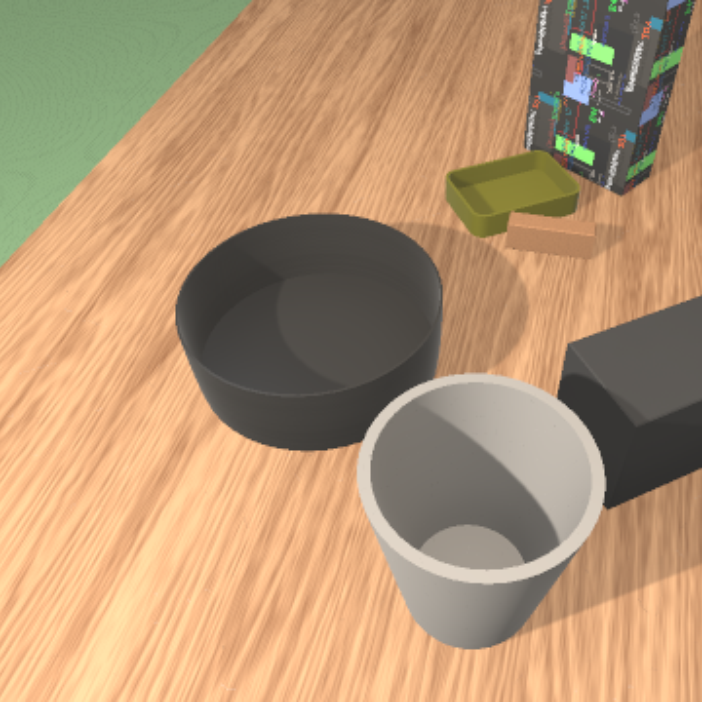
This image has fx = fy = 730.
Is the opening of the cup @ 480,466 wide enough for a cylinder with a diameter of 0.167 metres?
no
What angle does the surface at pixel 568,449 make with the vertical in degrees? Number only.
8
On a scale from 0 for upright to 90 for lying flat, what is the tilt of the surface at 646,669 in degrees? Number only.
90
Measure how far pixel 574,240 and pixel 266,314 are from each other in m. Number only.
0.209
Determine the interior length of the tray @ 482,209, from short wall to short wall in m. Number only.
0.082
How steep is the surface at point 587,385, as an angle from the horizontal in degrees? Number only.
89
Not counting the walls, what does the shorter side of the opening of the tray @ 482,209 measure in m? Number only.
0.057
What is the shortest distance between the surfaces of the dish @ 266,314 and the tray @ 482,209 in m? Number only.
0.077
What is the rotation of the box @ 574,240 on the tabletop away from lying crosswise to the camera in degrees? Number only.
17
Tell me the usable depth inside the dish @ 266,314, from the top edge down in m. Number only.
0.047
